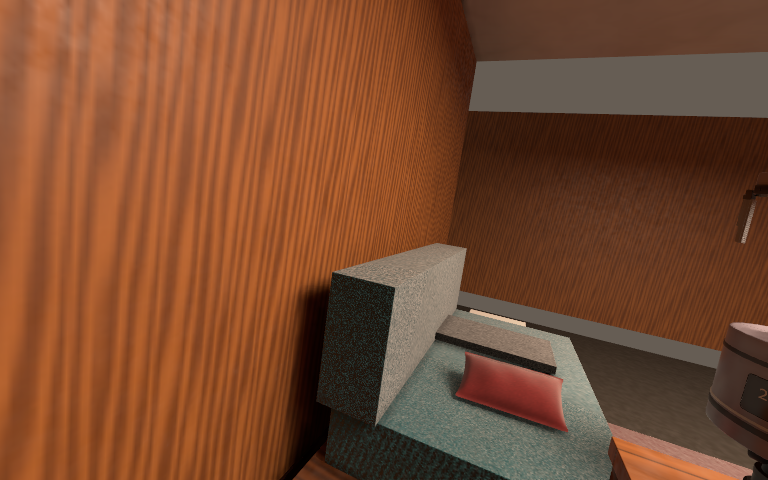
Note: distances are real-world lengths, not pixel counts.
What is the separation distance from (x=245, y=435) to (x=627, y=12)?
3277mm

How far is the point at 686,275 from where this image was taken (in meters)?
3.886

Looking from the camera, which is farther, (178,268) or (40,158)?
(178,268)

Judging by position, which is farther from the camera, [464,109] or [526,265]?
[526,265]

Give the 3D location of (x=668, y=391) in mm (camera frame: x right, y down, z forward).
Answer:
(2309, 1229, 2591)

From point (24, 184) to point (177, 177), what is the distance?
0.725ft

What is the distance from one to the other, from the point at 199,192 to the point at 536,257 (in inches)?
181.38

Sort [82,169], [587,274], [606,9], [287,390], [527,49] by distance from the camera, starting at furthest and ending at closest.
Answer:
[587,274]
[527,49]
[606,9]
[287,390]
[82,169]

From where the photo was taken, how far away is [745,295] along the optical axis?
3.691 metres

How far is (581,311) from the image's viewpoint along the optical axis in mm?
4336

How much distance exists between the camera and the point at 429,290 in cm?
137.7

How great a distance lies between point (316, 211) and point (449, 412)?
843mm

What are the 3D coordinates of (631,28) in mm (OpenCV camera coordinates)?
(1845, -1577, 2380)

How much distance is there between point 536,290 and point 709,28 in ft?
10.428

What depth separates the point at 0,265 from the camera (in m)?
0.443

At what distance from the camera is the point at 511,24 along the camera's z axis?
99.90 inches

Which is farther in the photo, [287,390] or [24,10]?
[287,390]

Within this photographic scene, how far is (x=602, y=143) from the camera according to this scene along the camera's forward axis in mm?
4139

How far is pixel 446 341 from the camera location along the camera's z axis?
5.505 feet

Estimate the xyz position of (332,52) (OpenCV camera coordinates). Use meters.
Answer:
(-0.168, -0.610, 1.039)

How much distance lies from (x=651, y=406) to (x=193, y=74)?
10.689 feet

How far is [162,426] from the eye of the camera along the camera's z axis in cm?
71.3

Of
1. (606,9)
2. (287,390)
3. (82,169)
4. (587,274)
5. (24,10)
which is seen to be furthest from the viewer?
(587,274)
